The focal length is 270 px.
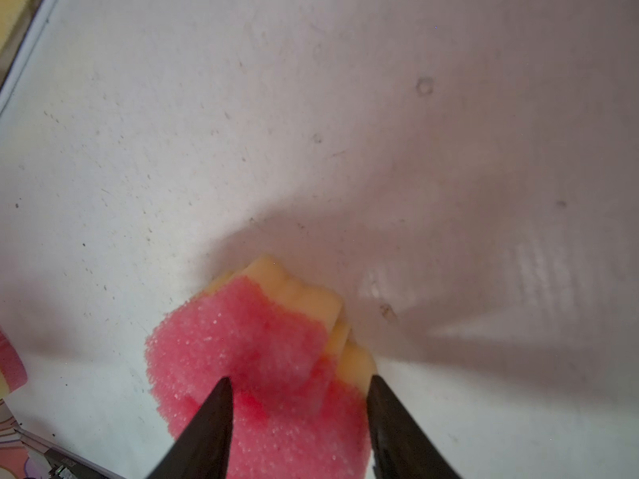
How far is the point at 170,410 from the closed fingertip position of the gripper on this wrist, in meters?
0.054

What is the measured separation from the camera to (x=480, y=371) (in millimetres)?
98

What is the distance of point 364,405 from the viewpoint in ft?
0.289

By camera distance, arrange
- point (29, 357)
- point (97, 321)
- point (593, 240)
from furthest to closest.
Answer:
point (29, 357)
point (97, 321)
point (593, 240)

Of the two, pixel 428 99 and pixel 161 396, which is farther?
pixel 161 396

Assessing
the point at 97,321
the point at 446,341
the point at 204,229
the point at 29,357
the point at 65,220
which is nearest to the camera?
the point at 446,341

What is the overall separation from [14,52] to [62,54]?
0.032 m

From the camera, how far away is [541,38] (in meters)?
0.066

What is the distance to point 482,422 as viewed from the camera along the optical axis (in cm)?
10.4

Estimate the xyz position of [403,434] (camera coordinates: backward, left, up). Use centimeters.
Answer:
(-6.9, -2.0, -4.5)

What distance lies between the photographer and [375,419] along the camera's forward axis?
0.086 metres

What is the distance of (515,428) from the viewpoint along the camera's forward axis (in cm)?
10.0

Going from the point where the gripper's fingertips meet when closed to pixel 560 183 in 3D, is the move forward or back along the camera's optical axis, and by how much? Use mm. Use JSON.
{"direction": "back", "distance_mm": 20}

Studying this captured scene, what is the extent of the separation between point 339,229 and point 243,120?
0.052 m

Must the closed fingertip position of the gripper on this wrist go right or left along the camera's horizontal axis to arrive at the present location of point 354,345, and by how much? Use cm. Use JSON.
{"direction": "right", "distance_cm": 2.3}

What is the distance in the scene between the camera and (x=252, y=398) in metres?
0.081

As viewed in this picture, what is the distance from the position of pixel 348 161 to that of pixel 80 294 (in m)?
0.235

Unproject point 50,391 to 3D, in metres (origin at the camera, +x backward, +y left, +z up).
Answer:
(-0.322, 0.353, -0.187)

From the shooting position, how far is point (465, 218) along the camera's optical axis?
8.4 cm

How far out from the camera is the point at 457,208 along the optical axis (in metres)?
0.084

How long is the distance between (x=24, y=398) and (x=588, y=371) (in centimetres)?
66.8

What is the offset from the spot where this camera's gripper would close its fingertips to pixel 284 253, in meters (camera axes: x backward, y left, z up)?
(-0.017, 0.006, 0.045)

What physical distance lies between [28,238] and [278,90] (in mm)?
260

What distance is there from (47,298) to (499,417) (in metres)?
0.340

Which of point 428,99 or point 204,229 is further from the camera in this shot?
point 204,229

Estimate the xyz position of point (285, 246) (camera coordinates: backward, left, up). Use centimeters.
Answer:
(-11.0, 1.5, -0.3)

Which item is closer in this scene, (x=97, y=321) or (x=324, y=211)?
(x=324, y=211)
